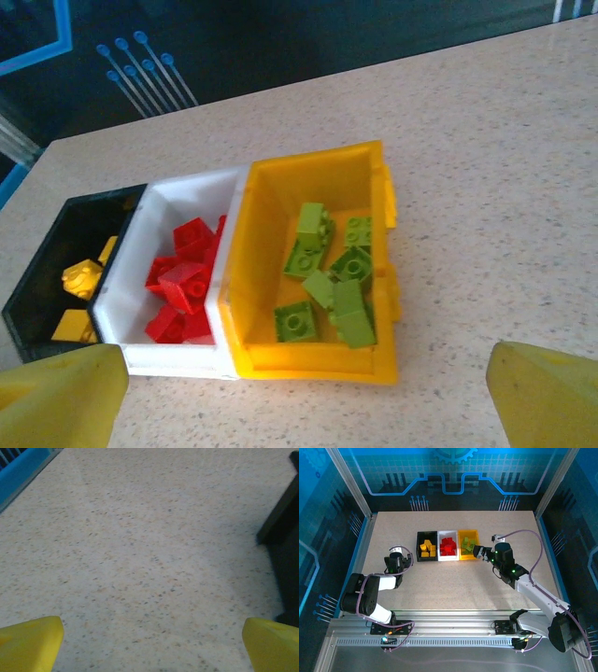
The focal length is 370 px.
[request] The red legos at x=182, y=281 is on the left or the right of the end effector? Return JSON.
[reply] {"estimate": "left"}
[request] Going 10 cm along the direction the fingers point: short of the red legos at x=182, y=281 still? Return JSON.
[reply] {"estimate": true}
